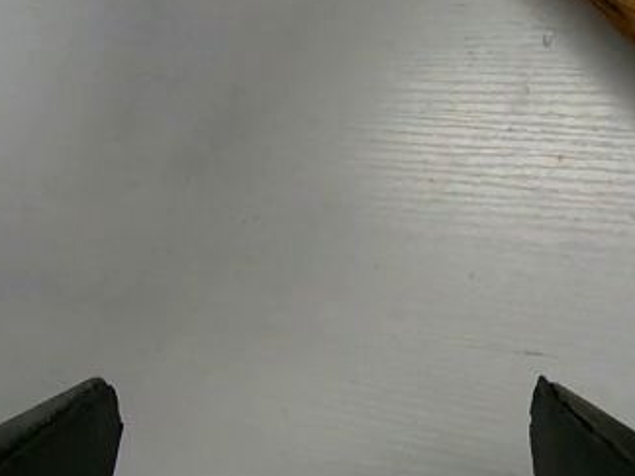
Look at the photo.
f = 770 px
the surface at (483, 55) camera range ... 33 centimeters.
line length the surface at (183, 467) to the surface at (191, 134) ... 16 centimeters.
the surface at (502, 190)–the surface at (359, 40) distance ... 9 centimeters.
